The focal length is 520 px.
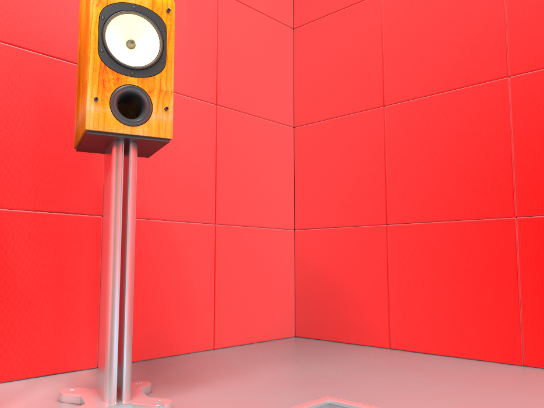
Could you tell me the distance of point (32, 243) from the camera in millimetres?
1560

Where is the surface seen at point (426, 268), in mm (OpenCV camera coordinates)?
(596, 248, 1996)

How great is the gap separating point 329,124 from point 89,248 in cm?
122

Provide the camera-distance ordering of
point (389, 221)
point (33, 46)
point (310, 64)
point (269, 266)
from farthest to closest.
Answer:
1. point (310, 64)
2. point (269, 266)
3. point (389, 221)
4. point (33, 46)

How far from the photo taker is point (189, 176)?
2025 millimetres

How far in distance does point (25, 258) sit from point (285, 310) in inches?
47.3

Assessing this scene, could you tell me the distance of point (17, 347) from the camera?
1503 mm

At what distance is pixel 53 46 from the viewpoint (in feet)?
5.44

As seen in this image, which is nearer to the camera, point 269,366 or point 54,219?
point 54,219

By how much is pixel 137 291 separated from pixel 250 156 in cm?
80

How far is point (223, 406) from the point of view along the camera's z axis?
1.24 m

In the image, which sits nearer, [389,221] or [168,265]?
[168,265]

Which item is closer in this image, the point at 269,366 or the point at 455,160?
the point at 269,366

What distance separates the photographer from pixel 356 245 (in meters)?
2.22

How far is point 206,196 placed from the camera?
2081 millimetres

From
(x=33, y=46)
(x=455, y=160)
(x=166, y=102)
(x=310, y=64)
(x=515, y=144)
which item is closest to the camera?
(x=166, y=102)

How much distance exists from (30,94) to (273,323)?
4.45 ft

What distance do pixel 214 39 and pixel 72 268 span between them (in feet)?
3.67

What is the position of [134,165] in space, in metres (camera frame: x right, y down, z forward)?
(-0.34, -0.09, 1.26)

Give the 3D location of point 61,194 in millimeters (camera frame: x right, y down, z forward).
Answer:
(-672, -31, 1638)

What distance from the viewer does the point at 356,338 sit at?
2.18 metres

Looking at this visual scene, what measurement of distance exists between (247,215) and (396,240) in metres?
0.64

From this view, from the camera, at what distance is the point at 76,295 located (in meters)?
1.65
